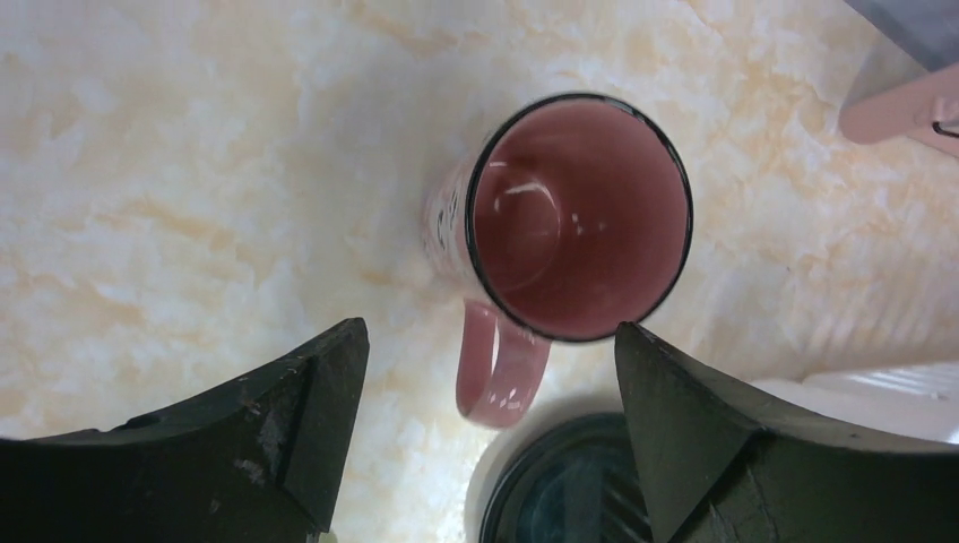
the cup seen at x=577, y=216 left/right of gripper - right
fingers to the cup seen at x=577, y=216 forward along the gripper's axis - 4.3 inches
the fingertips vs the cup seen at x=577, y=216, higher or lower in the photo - lower
